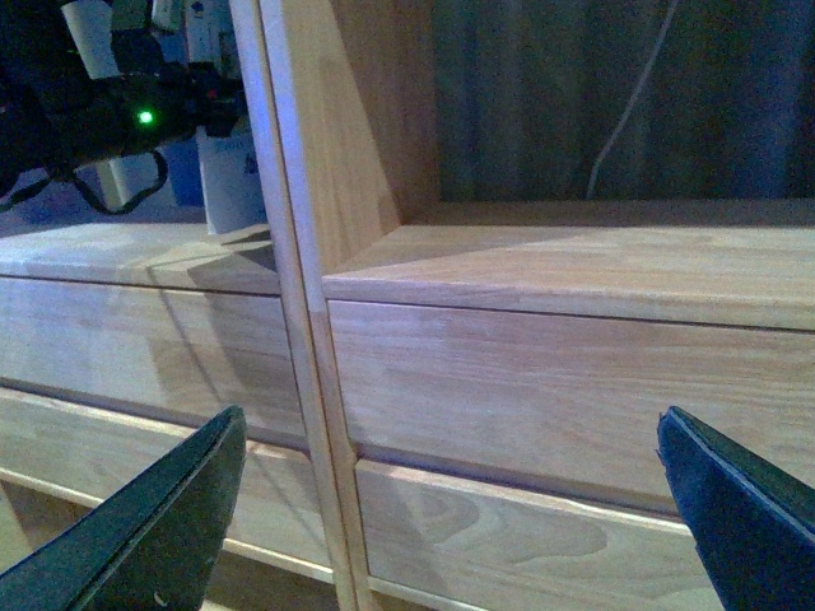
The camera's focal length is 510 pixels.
Operator: Which way should I jog the tool to line it up with the divider at pixel (x=274, y=191), left or right? Format: JSON
Robot: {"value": "left"}
